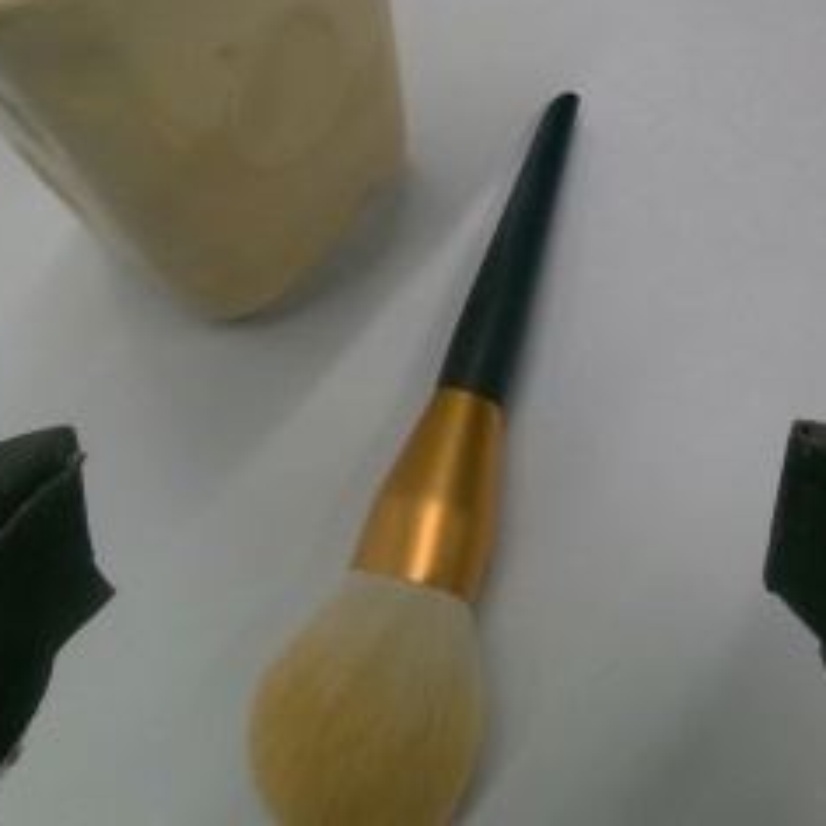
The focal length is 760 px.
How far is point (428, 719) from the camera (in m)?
0.137
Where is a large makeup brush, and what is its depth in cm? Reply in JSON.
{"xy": [365, 722], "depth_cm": 13.5}
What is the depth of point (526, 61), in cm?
22.7
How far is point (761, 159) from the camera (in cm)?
20.1
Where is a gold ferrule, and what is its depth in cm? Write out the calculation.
Position in the image: (428, 526)
Opposite edges: (390, 474), (495, 504)
Span in pixels = √((495 − 390)² + (504 − 474)²) = 109 px
Actual span ≈ 2.4 cm
Distance = focal length × actual span / span in pixels = 760 × 2.4 / 109 = 16.7 cm
